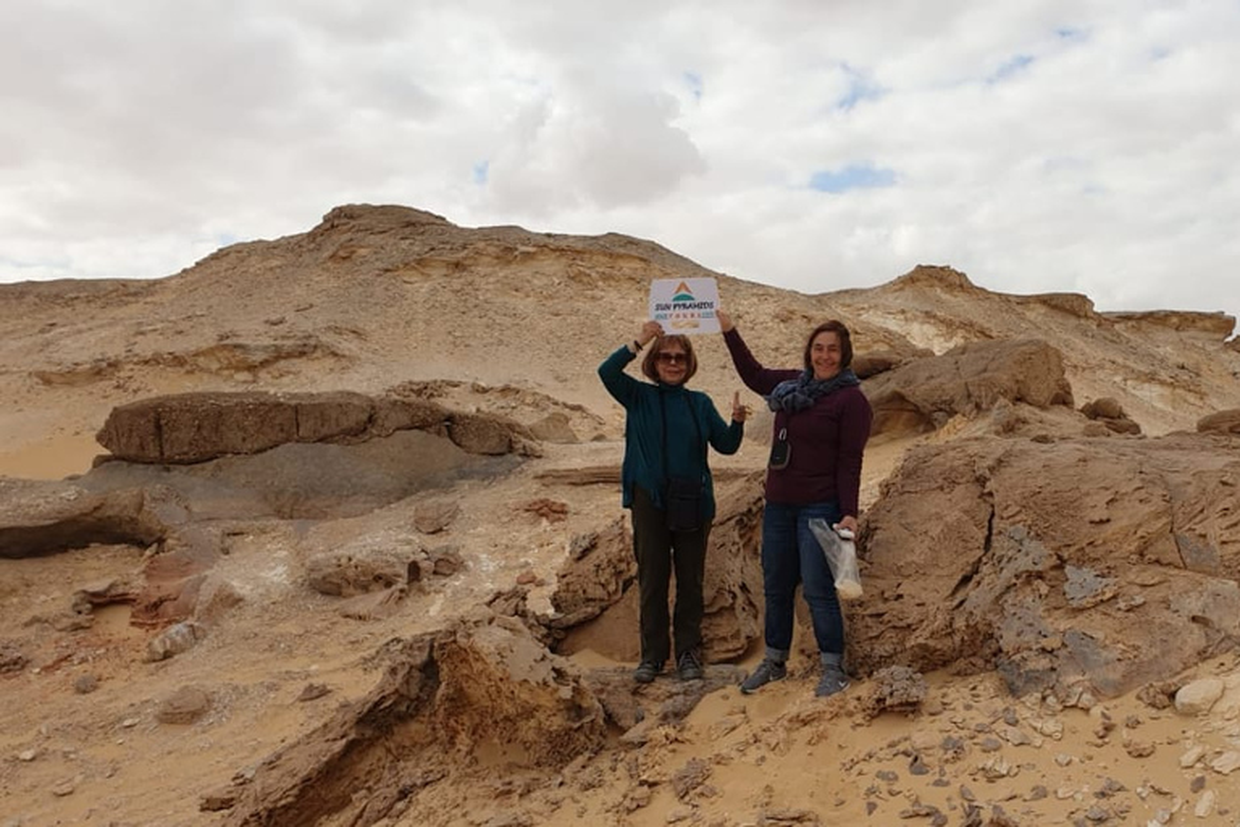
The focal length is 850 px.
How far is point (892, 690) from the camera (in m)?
2.652
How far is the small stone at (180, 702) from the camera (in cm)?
513.3
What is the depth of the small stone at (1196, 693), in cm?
222.1
